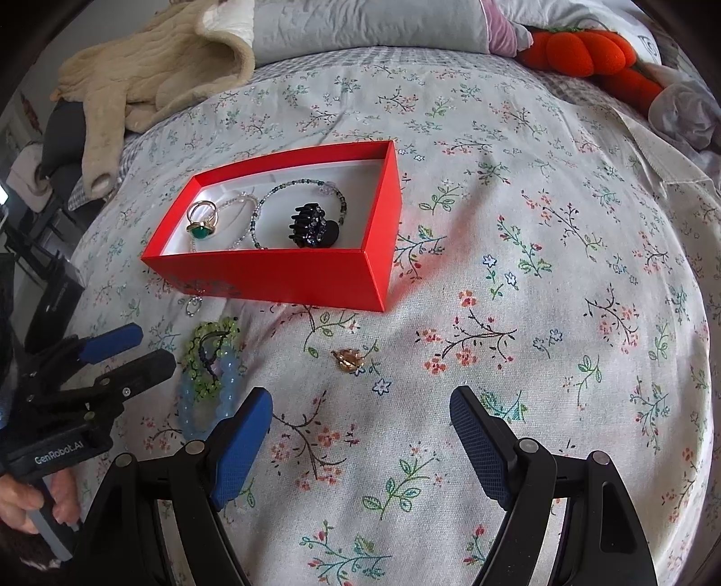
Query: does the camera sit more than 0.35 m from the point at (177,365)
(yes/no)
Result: no
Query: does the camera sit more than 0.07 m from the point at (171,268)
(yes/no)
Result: yes
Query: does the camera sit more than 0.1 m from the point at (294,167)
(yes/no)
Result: yes
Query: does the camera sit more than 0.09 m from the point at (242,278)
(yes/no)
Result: yes
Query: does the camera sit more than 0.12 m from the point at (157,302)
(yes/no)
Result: yes
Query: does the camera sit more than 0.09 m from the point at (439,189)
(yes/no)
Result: yes
